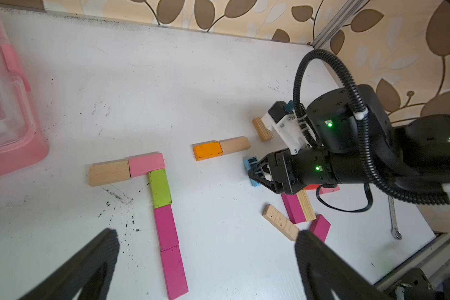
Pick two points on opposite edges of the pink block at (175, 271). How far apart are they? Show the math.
Actual span ≈ 2.9 cm
Opposite edges: (164, 274), (184, 270)
Apparent span = sqrt((184 - 164)^2 + (274 - 270)^2) = 20 px
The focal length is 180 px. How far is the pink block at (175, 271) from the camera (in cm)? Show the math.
Depth = focal length * actual span / apparent span = 180 * 2.9 / 20 = 26.1 cm
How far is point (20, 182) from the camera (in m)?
0.273
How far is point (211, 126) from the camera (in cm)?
42.7
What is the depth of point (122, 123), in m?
0.364
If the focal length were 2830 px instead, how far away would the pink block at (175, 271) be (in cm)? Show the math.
Depth = focal length * actual span / apparent span = 2830 * 2.9 / 20 = 410.4 cm
